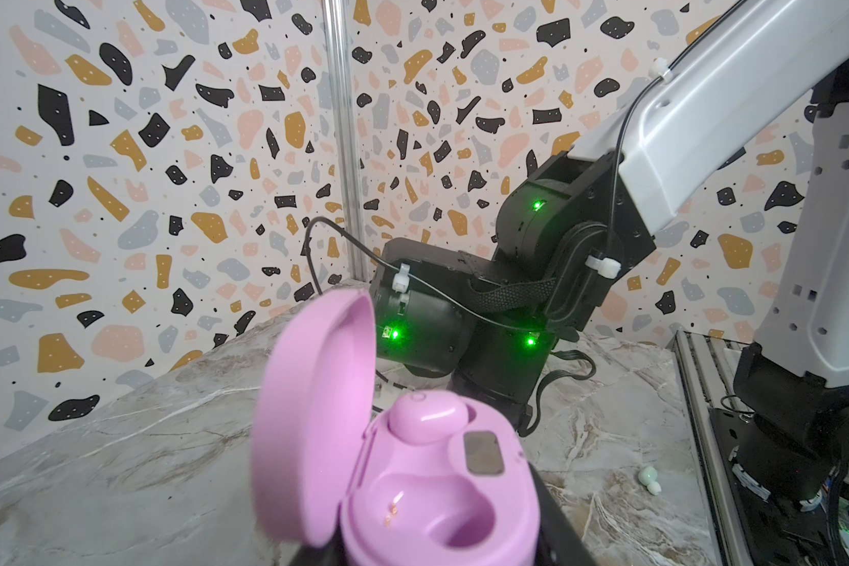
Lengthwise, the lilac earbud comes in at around 20 mm.
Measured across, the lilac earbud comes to 13 mm.
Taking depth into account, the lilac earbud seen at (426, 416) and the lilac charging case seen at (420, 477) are 15 mm apart.
